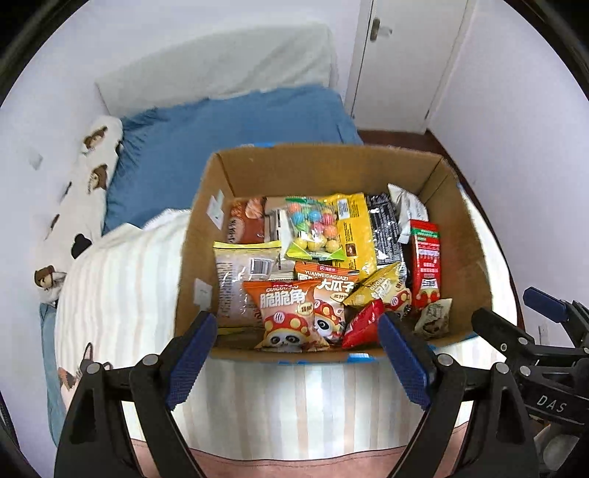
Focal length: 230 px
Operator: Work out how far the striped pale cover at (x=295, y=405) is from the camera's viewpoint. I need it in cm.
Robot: I'd estimate 22.4 centimeters.
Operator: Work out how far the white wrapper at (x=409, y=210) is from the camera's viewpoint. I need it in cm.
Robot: I'd estimate 27.1 centimeters.
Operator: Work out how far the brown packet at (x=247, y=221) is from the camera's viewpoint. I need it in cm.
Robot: I'd estimate 30.2 centimeters.
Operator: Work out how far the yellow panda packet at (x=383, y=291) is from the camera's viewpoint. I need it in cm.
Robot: I'd estimate 22.9 centimeters.
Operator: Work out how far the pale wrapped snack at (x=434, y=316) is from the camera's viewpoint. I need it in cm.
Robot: I'd estimate 22.5 centimeters.
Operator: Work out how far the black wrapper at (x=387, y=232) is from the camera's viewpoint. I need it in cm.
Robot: I'd estimate 27.0 centimeters.
